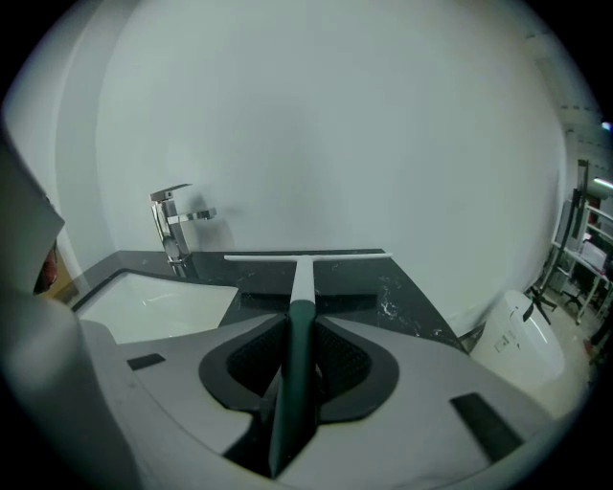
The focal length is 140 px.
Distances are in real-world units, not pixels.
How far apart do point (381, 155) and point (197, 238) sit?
0.51 meters

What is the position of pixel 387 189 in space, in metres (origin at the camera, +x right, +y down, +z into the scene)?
(0.187, -0.126, 0.299)

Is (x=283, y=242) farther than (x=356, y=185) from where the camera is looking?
Yes

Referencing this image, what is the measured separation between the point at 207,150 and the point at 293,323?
0.38m

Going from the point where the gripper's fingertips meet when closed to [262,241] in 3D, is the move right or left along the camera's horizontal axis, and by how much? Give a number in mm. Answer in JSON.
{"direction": "left", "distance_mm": 101}

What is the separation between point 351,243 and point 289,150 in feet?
0.83

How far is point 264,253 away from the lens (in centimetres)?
34.9

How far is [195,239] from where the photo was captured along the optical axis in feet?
1.13

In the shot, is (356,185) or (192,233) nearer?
(356,185)

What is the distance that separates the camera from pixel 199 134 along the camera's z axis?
9.43 inches

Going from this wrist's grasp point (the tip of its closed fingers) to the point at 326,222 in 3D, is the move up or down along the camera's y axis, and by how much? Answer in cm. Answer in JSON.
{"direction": "up", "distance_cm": 10.1}

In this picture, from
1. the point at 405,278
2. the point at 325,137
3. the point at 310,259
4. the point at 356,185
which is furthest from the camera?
the point at 356,185

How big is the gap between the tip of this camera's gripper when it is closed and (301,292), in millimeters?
19

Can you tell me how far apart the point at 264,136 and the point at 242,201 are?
0.493ft

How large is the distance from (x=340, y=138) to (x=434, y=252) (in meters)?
0.42

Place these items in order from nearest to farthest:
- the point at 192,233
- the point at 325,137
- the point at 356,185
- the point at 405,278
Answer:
the point at 405,278, the point at 325,137, the point at 356,185, the point at 192,233

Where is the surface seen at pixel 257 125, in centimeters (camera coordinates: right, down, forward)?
(-10.4, -24.6, 24.5)

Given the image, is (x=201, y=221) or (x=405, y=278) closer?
(x=405, y=278)

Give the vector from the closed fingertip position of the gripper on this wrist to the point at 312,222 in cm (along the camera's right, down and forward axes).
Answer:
(2.1, -10.1, 22.2)

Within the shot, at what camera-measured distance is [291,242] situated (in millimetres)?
347

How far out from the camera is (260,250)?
0.35 metres

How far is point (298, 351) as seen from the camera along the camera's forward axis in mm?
92

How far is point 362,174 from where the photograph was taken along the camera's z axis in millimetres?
288

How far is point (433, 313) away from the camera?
0.15 metres

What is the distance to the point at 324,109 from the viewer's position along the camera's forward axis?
0.23 meters

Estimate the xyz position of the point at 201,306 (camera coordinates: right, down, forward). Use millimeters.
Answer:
(-169, 102, 192)

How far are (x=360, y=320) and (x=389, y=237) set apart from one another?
0.26m
